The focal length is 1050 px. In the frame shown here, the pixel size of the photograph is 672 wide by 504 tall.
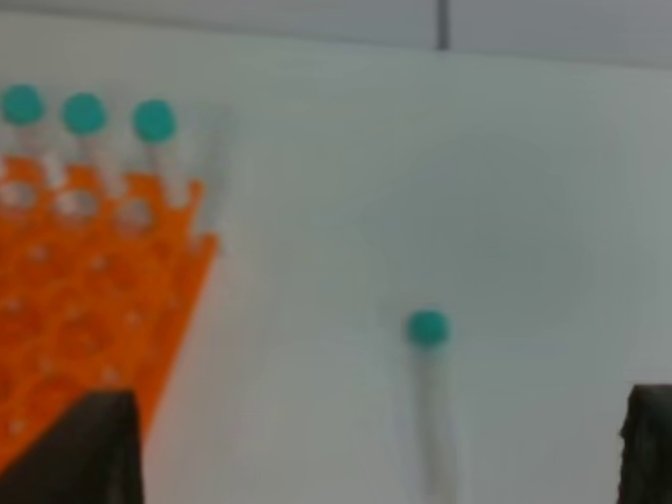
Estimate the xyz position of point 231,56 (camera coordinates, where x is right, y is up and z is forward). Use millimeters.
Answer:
(-71, 132, 709)

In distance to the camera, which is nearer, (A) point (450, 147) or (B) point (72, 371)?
(B) point (72, 371)

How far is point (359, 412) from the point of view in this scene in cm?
53.7

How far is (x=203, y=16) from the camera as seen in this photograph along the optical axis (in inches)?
28.26

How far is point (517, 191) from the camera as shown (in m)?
0.619

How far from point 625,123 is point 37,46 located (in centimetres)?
39.8

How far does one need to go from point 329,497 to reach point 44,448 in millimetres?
422

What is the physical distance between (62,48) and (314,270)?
0.268 metres

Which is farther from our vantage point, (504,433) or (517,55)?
(517,55)

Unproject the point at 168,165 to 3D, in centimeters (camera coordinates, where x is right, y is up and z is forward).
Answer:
(-8.5, 4.4, 53.3)

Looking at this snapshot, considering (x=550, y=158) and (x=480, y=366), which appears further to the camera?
(x=550, y=158)

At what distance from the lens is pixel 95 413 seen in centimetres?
10.9

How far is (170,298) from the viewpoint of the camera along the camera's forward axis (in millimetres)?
562

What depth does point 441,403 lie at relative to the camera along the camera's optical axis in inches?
21.11

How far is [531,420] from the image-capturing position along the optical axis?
0.527 meters

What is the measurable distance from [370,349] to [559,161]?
17.2 cm

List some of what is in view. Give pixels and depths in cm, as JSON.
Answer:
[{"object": "test tube", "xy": [434, 413], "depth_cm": 53.3}]

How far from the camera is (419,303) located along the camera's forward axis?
0.574 meters
